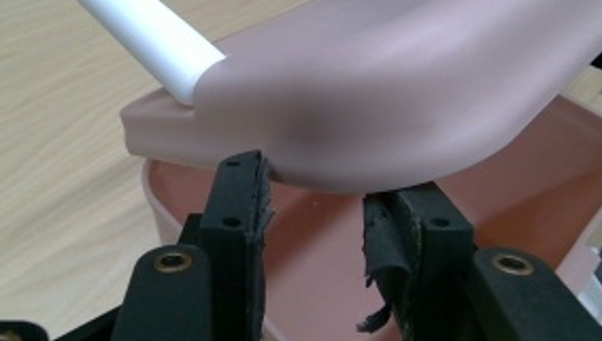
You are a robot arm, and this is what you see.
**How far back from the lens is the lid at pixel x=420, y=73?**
8.5 cm

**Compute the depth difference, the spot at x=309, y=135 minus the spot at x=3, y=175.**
-24.0 cm

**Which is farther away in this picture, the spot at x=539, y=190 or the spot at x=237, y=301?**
the spot at x=539, y=190

